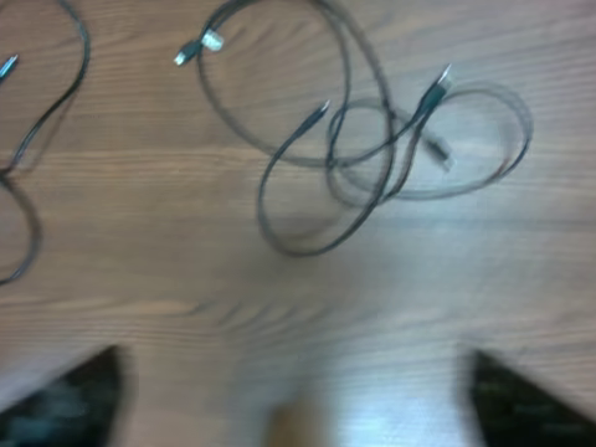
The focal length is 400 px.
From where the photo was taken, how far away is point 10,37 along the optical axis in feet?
1.460

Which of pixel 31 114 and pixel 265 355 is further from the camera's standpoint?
pixel 31 114

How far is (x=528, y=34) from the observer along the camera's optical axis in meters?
0.366

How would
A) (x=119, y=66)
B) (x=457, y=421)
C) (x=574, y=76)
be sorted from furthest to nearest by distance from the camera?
(x=119, y=66) > (x=457, y=421) > (x=574, y=76)

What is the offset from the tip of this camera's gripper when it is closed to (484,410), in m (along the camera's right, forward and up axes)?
(0.038, -0.015, -0.003)

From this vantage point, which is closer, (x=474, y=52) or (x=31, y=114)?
(x=474, y=52)

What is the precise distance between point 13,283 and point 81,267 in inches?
3.52

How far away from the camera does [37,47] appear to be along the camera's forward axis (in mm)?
441

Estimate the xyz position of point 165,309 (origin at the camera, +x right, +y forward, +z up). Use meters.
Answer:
(-0.141, 0.430, -0.092)

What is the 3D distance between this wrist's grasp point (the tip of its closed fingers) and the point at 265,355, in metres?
0.338

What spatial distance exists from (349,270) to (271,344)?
4.40 inches

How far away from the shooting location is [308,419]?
1.351 feet

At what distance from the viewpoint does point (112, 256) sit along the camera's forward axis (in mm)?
437

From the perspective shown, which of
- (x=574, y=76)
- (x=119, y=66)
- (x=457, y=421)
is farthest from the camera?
(x=119, y=66)

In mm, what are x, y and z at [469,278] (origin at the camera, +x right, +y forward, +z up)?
(164, 383, -53)

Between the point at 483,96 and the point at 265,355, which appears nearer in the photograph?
the point at 483,96

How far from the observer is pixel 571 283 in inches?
14.54

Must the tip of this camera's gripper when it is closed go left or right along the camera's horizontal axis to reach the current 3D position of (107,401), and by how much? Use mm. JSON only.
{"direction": "left", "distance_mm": 38}

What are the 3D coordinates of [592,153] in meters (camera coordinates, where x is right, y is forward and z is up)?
(0.268, 0.362, 0.064)

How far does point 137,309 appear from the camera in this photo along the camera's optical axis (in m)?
0.435

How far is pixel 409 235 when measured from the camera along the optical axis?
1.277 feet

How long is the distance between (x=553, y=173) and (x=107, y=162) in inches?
17.53

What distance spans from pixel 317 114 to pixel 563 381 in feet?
1.132

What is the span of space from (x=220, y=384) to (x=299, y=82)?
1.054ft

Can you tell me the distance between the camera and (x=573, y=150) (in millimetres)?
365

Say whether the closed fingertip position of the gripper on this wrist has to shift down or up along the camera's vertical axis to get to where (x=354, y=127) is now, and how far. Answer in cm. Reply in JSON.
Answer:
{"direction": "up", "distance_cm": 12.8}

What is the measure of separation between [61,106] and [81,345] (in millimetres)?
265
